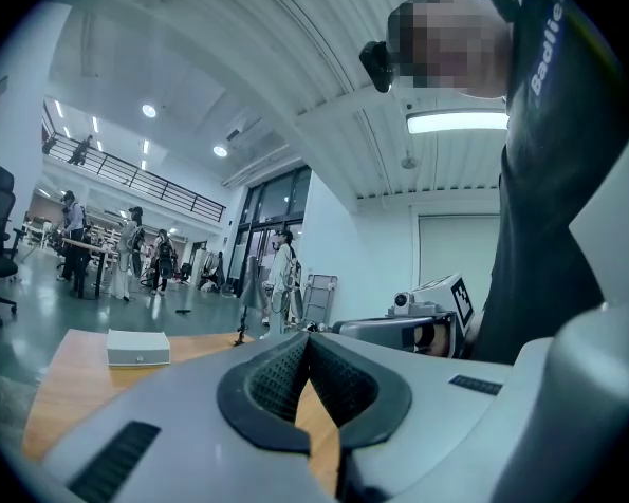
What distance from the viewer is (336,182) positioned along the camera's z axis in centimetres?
227.5

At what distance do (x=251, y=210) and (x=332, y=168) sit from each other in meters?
4.099

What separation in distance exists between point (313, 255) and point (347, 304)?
1214mm

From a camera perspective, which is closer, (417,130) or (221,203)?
(417,130)

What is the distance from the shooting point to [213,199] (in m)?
5.315

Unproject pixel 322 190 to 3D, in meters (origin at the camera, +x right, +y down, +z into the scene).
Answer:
(0.204, -1.425, 3.618)

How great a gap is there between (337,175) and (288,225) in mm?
2319

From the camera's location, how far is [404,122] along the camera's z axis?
1.323 meters

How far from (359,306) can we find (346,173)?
2210 mm

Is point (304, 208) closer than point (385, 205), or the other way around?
point (385, 205)

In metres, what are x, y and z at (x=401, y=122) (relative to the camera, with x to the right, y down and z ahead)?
(0.936, -1.384, 1.333)

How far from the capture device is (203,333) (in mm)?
1682

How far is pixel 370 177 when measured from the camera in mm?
2377

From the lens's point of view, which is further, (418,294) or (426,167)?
(426,167)

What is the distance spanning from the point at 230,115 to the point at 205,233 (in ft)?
13.757

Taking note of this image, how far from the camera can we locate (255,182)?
5284mm

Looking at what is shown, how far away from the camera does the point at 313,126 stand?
1.544 metres

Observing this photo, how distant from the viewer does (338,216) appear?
3264 mm

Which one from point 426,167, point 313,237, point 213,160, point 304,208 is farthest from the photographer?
point 213,160

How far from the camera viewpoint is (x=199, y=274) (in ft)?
15.821

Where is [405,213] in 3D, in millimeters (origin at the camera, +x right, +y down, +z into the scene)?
(1615, -671, 2616)

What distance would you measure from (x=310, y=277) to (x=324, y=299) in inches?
21.30

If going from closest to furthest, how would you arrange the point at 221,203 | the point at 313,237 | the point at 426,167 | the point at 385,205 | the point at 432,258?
the point at 426,167 → the point at 432,258 → the point at 385,205 → the point at 313,237 → the point at 221,203
